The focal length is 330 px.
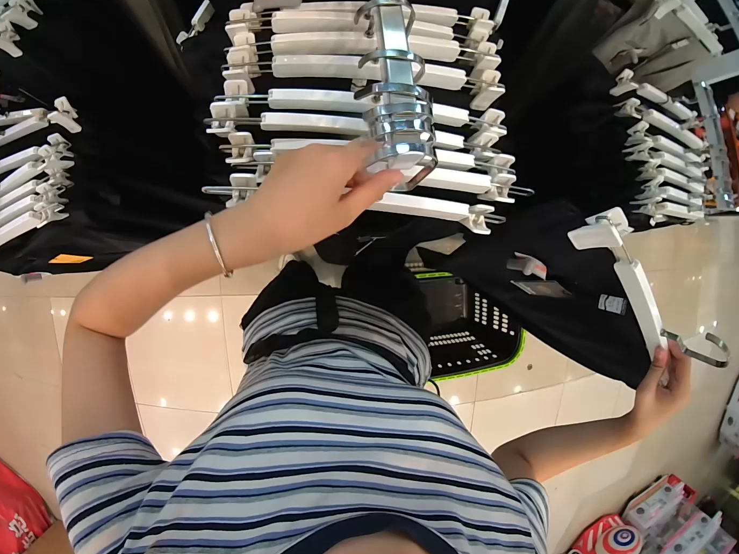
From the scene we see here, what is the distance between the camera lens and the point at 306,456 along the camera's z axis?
19.4 cm

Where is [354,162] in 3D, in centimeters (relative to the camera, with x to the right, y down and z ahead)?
(-0.9, -7.9, 21.9)

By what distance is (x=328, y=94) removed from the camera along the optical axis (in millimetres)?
268

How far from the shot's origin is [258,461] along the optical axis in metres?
0.18

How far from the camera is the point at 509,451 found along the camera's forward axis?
39.7cm

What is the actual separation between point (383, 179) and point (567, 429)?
1.386 ft

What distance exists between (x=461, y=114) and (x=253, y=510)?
373 millimetres

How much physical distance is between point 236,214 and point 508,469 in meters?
0.45

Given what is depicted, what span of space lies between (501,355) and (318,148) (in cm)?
115.7

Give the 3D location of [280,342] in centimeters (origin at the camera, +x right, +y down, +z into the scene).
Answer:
(-12.2, 9.2, 44.5)

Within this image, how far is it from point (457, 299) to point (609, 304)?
1211 mm

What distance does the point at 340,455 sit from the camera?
0.659 ft

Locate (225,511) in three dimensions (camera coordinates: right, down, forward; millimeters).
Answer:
(-81, 143, 148)

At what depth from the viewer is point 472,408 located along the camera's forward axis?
1.60m

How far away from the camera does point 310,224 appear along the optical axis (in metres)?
0.22

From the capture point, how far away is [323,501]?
0.17 m

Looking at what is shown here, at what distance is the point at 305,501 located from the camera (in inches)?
6.53
